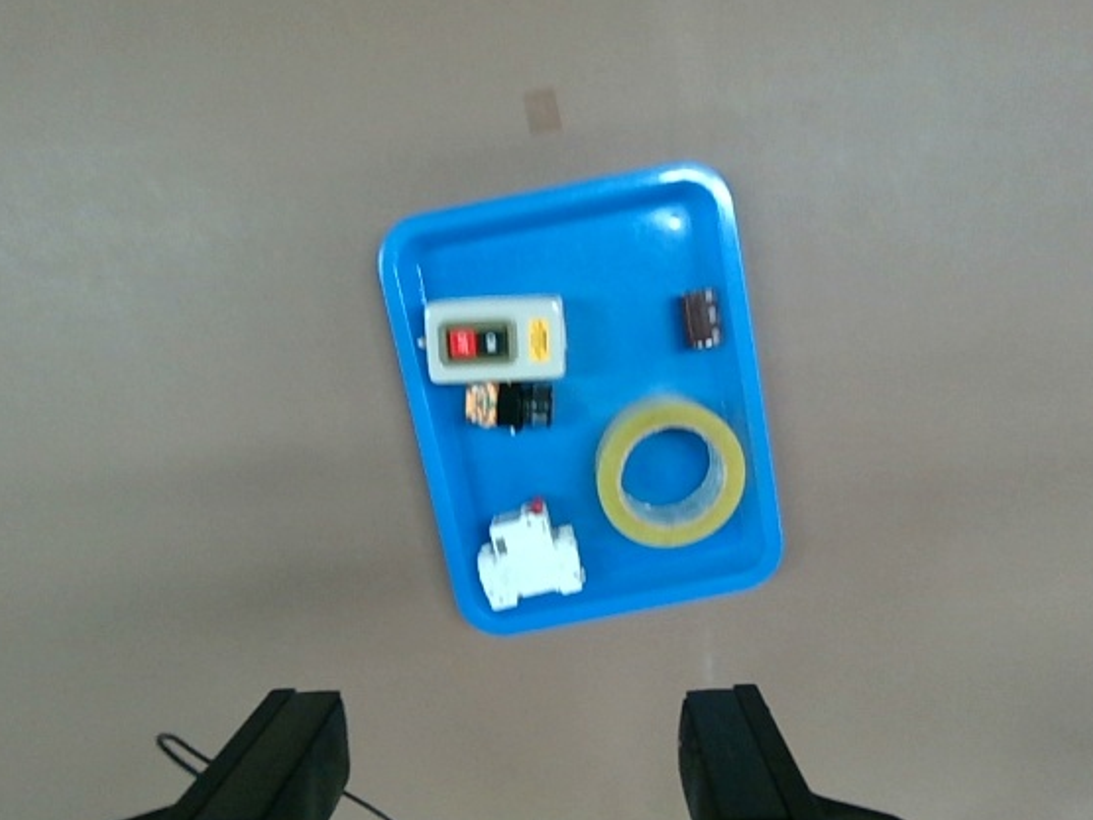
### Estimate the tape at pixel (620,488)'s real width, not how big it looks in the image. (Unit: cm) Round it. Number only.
11

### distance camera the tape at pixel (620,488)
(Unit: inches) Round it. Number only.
23

